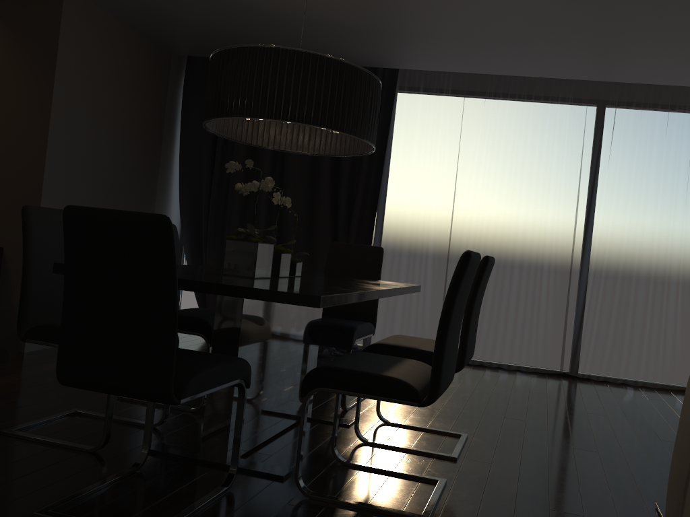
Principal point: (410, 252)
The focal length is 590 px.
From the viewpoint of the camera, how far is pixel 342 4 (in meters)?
3.84

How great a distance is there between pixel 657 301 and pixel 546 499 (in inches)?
128

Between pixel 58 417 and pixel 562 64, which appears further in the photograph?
pixel 562 64

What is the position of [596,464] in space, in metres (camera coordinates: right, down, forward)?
(0.92, 1.04, 2.92)

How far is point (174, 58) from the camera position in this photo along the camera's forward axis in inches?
212

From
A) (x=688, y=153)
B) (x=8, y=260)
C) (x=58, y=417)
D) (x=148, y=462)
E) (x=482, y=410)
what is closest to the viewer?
(x=148, y=462)

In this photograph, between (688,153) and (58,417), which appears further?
(688,153)

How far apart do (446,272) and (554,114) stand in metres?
1.72

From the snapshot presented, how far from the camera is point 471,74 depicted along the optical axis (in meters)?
5.41

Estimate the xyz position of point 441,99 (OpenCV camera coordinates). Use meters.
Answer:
(0.28, -1.40, 5.40)

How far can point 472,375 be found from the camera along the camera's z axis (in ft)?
16.1

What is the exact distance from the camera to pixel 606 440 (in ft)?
11.0

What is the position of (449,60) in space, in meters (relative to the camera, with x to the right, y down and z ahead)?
(0.31, -1.52, 4.69)

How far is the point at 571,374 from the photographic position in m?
5.25

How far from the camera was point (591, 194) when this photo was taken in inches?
209

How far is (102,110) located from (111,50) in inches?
18.5

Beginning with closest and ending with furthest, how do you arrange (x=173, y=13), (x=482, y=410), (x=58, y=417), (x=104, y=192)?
1. (x=58, y=417)
2. (x=482, y=410)
3. (x=173, y=13)
4. (x=104, y=192)

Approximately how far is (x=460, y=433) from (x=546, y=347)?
2.31m

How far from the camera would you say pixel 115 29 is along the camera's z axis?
455cm

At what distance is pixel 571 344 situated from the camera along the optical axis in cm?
526

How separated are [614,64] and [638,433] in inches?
103

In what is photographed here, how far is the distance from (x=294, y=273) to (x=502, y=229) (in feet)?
9.31

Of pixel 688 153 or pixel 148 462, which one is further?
pixel 688 153
